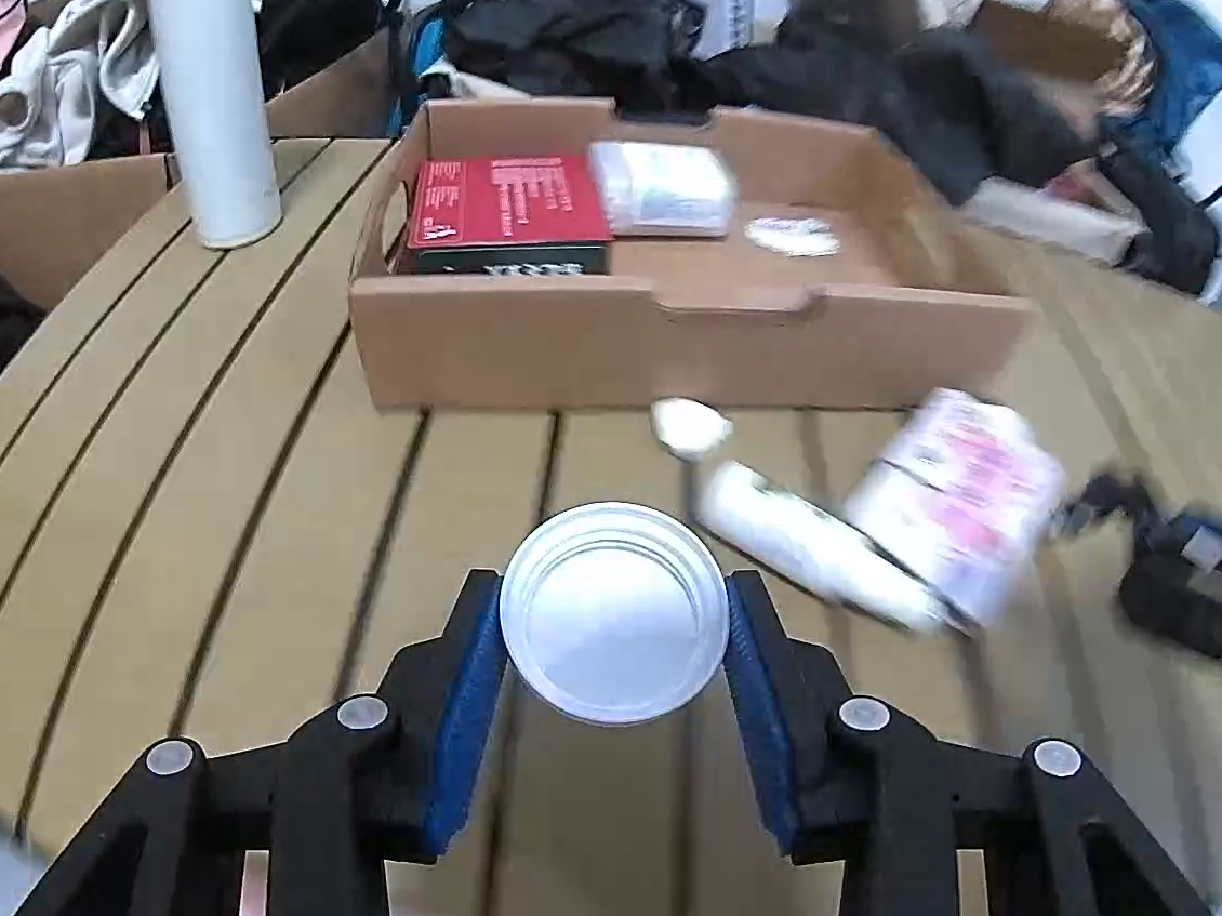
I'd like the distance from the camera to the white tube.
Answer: 0.237 meters.
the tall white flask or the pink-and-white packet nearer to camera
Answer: The pink-and-white packet.
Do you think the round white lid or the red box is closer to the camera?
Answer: The round white lid.
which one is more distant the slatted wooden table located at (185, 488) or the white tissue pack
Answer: The white tissue pack.
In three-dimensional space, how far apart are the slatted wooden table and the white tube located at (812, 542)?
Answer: 0.261 meters.
